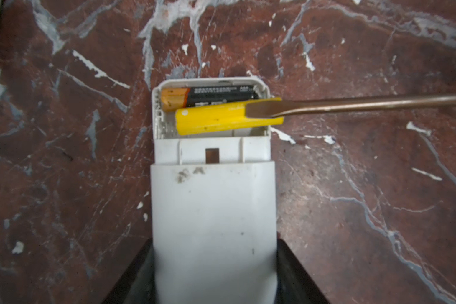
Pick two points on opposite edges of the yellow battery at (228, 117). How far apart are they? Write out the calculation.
Physical size ≈ 1.0 cm
Edges: (227, 103), (230, 129)
Apparent size = √((230 − 227)² + (129 − 103)²) = 26 px
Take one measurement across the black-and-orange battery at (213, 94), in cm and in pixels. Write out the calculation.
Physical size ≈ 4.1 cm
Edges: (161, 100), (255, 91)
Apparent size = √((255 − 161)² + (100 − 91)²) = 94 px
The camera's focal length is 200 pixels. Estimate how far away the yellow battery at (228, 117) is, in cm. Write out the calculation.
Distance from the camera = focal length × physical size ÷ apparent size = 200 × 1.0 ÷ 26 = 7.7 cm
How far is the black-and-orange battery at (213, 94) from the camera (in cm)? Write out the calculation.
Distance from the camera = focal length × physical size ÷ apparent size = 200 × 4.1 ÷ 94 = 8.7 cm
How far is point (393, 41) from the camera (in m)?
0.10
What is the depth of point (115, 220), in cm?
9.9
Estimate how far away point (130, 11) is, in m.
0.10
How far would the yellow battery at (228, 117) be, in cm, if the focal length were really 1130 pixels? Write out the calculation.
Distance from the camera = focal length × physical size ÷ apparent size = 1130 × 1.0 ÷ 26 = 43.5 cm
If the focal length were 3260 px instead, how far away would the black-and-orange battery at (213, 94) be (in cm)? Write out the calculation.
Distance from the camera = focal length × physical size ÷ apparent size = 3260 × 4.1 ÷ 94 = 142.2 cm
